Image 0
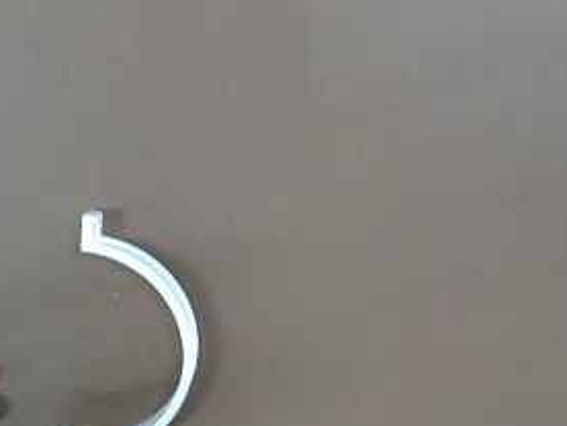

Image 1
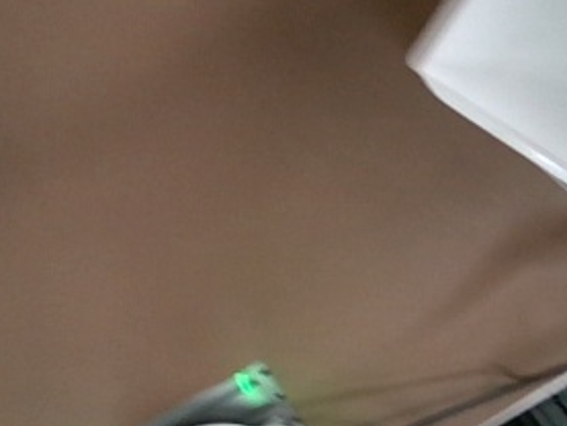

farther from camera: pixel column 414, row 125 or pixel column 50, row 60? Pixel column 414, row 125.
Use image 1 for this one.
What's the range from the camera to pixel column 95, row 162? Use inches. It's 21.1 in away.
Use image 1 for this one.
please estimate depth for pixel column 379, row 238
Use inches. Around 26.1 in.
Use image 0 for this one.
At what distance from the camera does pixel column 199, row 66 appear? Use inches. The camera is 21.4 in from pixel column 199, row 66.
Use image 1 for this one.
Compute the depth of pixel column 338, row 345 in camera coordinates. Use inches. It's about 28.3 in away.
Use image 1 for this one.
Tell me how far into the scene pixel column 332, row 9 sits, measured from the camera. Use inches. About 21.0 in from the camera.
